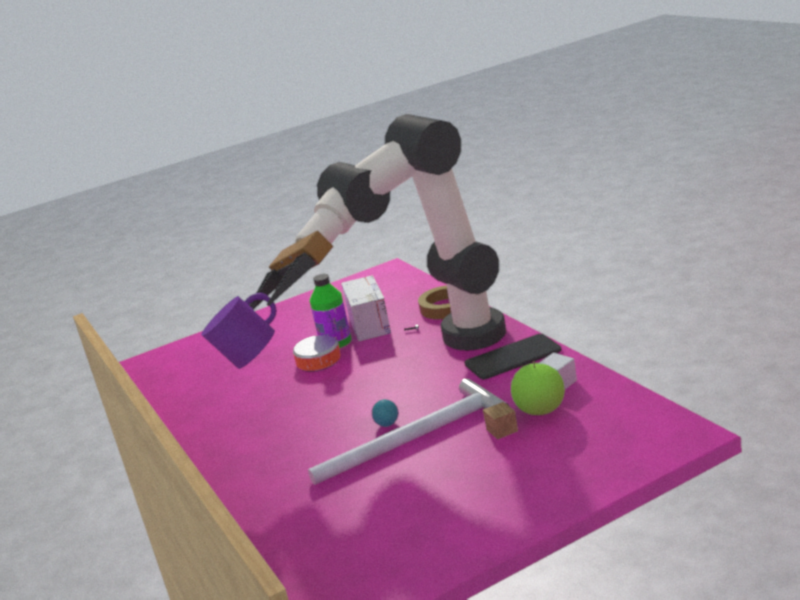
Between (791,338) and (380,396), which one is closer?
(380,396)

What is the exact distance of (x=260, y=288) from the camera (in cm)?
168.2

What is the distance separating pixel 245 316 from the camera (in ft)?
5.076

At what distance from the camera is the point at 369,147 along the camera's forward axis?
5.611m

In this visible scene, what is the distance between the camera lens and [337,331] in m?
1.917

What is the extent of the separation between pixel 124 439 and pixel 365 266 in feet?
7.073

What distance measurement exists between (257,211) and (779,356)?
9.107ft

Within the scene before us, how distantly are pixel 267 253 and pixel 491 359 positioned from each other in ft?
8.879

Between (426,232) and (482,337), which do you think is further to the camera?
(426,232)

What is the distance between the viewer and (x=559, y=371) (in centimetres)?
162.3

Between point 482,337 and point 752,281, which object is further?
point 752,281

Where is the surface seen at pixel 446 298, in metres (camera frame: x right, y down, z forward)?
(0.093, -0.003, 2.045)

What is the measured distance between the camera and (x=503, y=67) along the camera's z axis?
684.6 cm

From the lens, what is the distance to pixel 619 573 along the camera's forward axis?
216.0 centimetres

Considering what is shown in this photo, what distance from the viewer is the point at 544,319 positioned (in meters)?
3.312

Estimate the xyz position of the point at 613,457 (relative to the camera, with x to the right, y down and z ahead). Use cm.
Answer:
(30.4, 22.4, 145.0)

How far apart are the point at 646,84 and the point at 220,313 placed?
468.5cm
